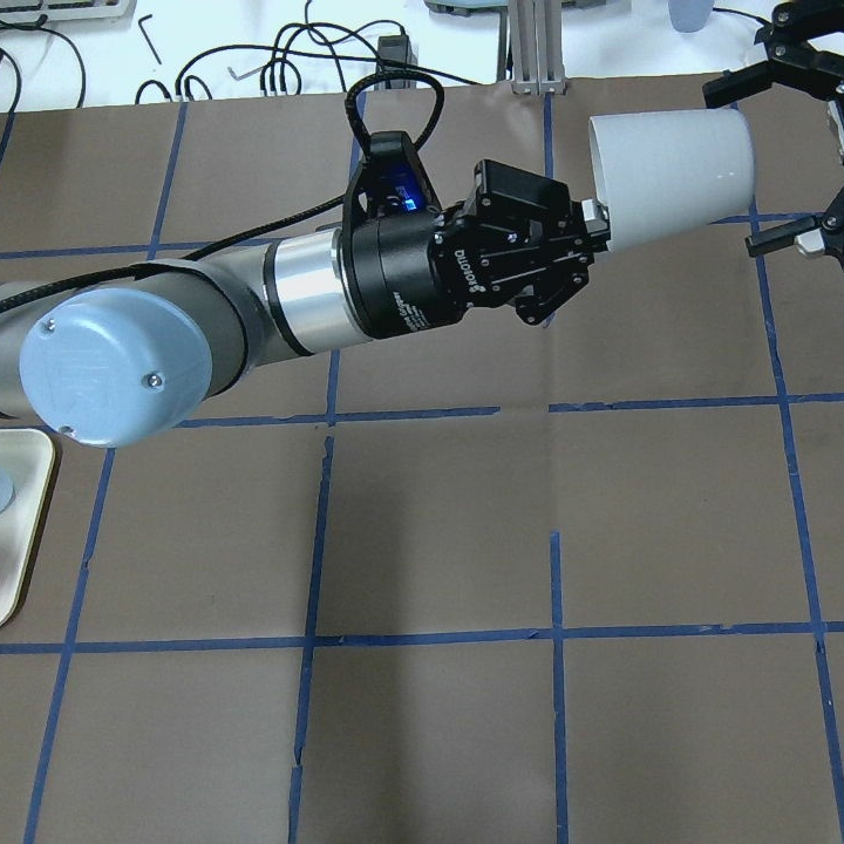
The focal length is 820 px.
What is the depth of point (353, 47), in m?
1.226
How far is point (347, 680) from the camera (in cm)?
77.5
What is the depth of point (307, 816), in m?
0.731
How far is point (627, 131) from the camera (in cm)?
43.9
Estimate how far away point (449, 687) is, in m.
0.770
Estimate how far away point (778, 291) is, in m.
0.933
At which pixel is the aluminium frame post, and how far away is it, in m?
(536, 26), 0.973 m
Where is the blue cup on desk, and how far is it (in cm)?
(686, 15), 118.0 cm
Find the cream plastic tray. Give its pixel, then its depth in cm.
(8, 540), 85.1 cm
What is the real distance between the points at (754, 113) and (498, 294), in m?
0.678
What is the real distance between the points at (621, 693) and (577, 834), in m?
0.125
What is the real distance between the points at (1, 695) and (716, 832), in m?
0.683
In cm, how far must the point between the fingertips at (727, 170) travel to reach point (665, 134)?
4.5
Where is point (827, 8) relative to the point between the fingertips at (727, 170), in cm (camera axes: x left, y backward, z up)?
-4.8, 2.1, 8.0
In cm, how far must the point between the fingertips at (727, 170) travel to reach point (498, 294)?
15.6
